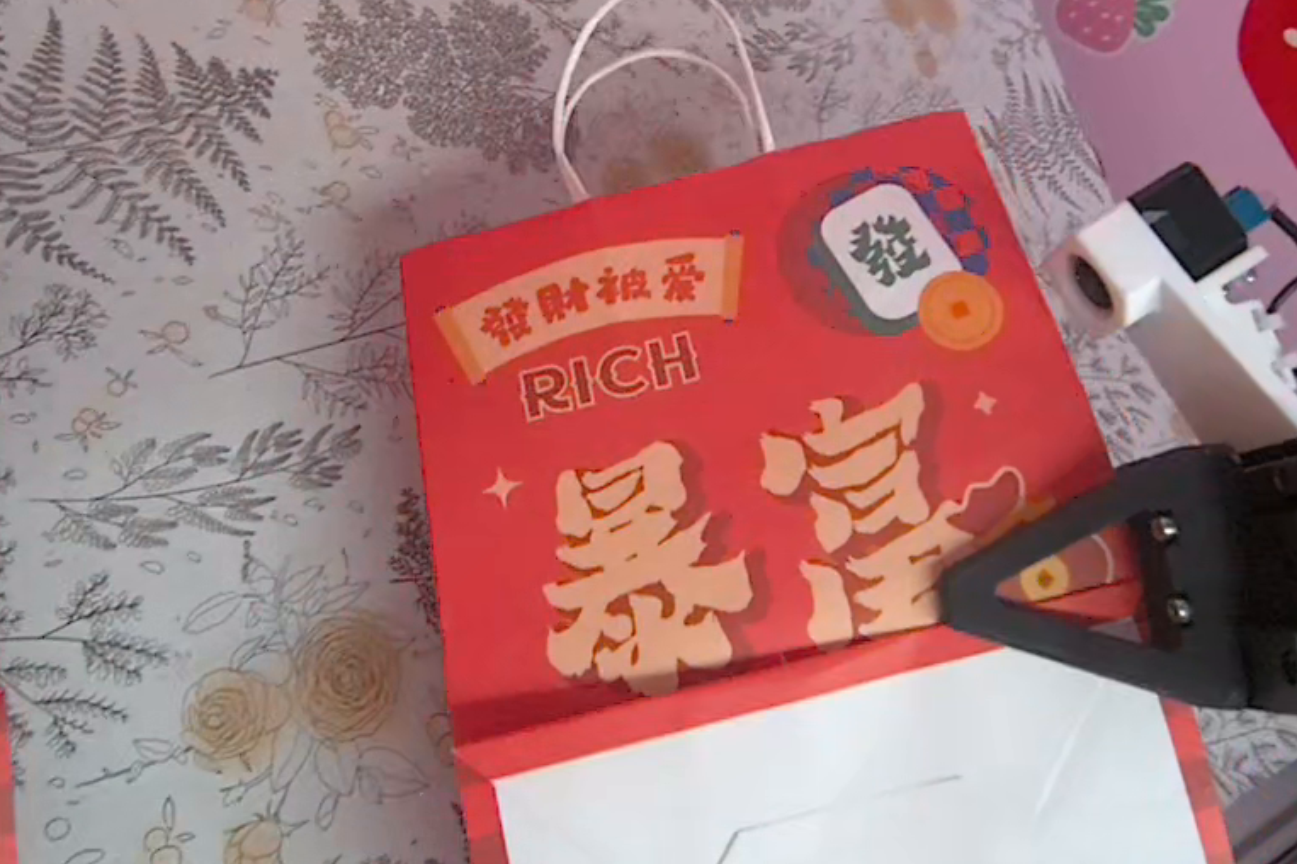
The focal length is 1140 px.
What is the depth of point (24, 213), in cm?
38.3
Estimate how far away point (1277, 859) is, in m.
0.609
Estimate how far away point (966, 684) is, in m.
0.316
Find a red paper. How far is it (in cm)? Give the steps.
Pixel: (741, 378)
Edges: (427, 497), (1058, 336)
Span in pixels = √((1058 − 427)² + (497 − 336)²) = 651 px
Actual span ≈ 19.2 cm
Depth = focal length × actual span ÷ span in pixels = 1140 × 19.2 ÷ 651 = 33.6 cm
